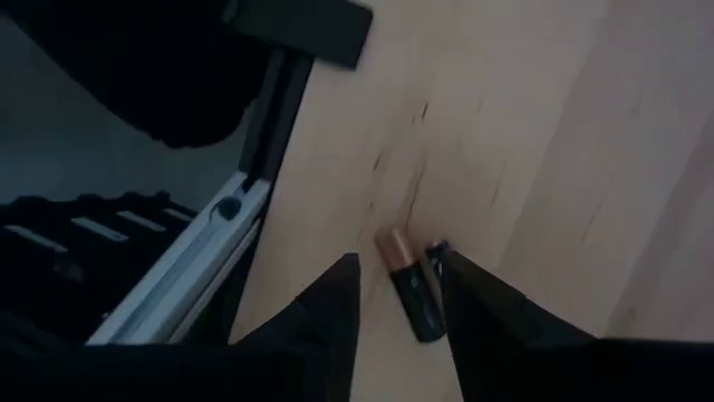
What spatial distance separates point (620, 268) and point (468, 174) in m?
0.07

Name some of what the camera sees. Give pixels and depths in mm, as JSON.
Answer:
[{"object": "copper-topped black battery", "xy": [409, 293], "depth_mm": 150}]

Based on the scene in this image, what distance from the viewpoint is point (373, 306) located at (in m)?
0.16

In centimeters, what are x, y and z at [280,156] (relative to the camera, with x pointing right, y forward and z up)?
(-3.5, 16.3, 2.0)

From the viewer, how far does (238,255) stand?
162mm

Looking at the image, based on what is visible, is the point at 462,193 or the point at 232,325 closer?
the point at 462,193

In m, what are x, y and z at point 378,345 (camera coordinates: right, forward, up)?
(0.008, 0.161, -0.063)

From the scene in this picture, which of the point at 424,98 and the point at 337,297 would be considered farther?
the point at 424,98

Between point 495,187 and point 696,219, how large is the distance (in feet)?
0.23

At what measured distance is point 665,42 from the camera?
0.13 m

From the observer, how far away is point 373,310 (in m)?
0.16

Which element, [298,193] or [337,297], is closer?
[337,297]

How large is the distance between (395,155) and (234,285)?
0.317ft

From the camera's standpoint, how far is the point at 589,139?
0.446 ft

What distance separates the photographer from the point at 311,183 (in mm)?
161

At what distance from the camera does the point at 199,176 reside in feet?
0.59

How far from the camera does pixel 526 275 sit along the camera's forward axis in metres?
0.14

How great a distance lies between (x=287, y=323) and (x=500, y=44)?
12.9cm
